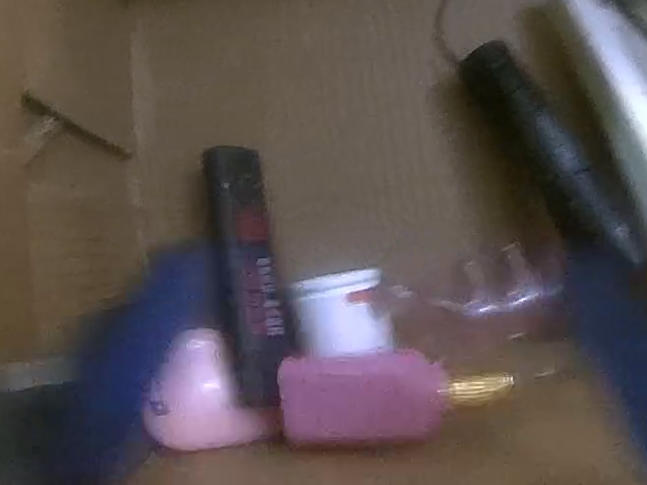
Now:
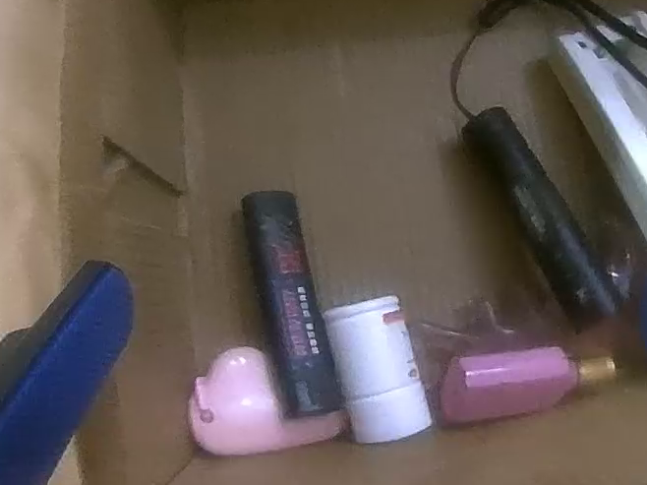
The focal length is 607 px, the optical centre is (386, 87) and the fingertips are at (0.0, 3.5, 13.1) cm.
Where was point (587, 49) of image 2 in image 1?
out of view
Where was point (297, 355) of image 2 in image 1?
[255, 337]
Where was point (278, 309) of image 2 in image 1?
[236, 283]
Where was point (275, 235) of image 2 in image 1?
[235, 198]
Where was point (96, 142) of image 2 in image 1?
[13, 100]
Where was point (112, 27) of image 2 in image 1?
out of view
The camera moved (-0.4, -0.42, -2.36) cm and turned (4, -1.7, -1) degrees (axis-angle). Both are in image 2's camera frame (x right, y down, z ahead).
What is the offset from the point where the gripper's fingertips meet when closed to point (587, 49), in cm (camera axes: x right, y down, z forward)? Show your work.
In image 1: out of view, so can't triangulate
Depth: about 22.6 cm
Right of the camera: about 7.8 cm
Down from the camera: about -1.5 cm
Offset = (right, down, depth) - fingertips = (7.8, -1.5, 22.6) - (0.0, 3.5, 13.1) = (7.8, -5.0, 9.5) cm
Is that point where the fingertips would close? no
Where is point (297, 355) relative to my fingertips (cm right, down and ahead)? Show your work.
In image 1: (255, 337)
Lens distortion: too large to triangulate
Depth: about 17.8 cm
Right of the camera: about -2.8 cm
Down from the camera: about 8.5 cm
Offset = (right, down, depth) - fingertips = (-2.8, 8.5, 17.8) - (0.0, 3.5, 13.1) = (-2.8, 5.0, 4.7) cm
Is that point where the fingertips would close? no
